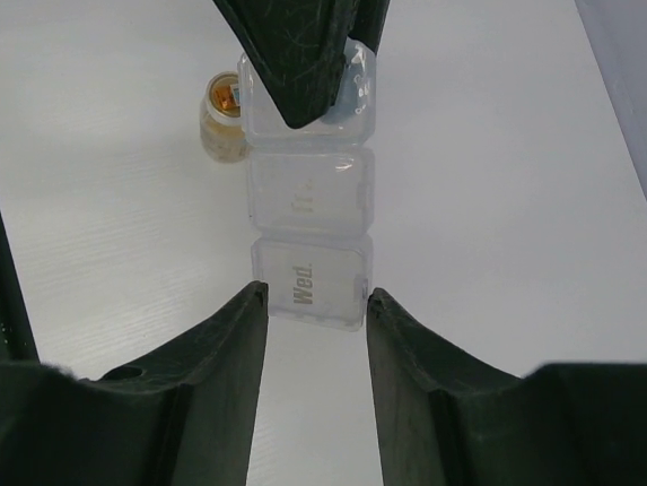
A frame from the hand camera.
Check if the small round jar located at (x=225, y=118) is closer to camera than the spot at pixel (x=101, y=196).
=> Yes.
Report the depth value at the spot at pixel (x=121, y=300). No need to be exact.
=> 39 cm or so.
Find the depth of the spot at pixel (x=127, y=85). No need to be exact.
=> 41 cm.
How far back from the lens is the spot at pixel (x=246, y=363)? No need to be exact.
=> Roughly 11 cm.
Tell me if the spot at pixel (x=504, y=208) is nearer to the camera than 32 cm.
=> No.
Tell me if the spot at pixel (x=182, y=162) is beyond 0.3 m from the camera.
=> Yes.
